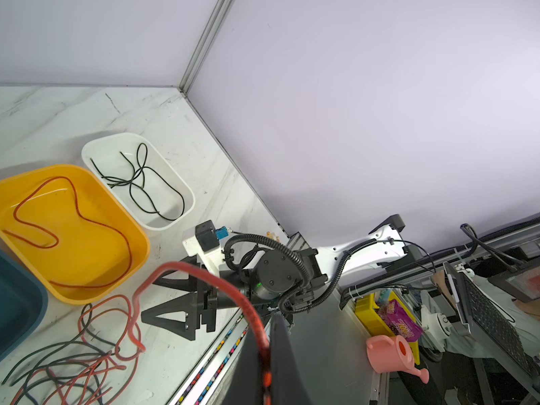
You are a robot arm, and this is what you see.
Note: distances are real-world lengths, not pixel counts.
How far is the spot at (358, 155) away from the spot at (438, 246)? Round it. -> 35 cm
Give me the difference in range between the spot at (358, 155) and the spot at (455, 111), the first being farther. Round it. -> 15 cm
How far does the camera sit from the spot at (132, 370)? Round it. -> 41 cm
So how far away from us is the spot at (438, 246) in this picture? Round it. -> 70 cm
